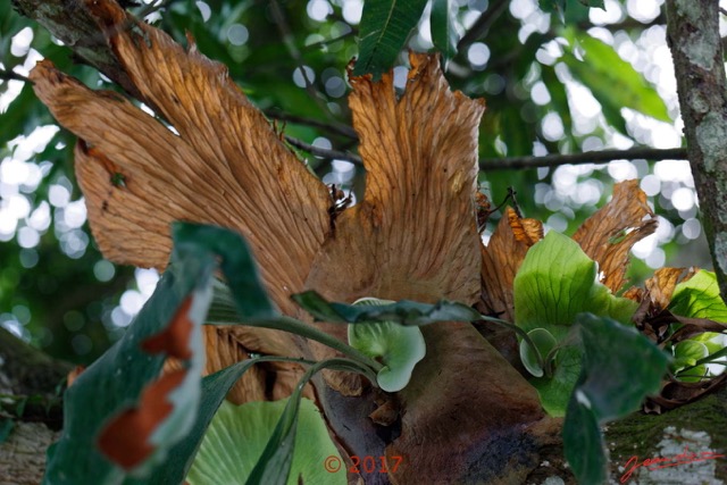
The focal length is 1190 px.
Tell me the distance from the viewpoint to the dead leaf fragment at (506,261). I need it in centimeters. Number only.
128.0
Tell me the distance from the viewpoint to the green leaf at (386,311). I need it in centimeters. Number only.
101.6
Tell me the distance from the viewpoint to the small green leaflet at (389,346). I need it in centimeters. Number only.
116.4
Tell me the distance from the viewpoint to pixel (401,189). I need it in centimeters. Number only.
124.0
